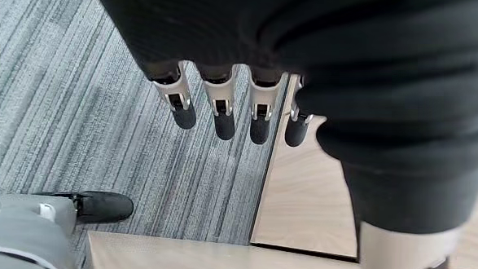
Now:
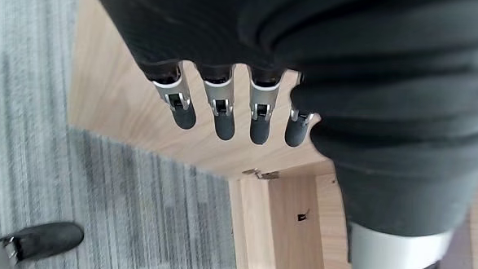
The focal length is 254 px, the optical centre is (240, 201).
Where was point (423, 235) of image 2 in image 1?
on the gripper
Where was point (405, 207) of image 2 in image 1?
on the gripper
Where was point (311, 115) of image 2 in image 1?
on the gripper
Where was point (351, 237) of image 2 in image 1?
on the gripper
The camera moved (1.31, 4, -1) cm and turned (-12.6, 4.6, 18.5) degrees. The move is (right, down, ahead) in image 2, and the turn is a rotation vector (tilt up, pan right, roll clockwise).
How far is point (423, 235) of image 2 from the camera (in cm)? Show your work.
In image 1: it moves with the camera, so can't triangulate
Depth ≈ 6.7 cm
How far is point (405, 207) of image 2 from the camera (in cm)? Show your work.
In image 1: it moves with the camera, so can't triangulate
Depth ≈ 6.4 cm
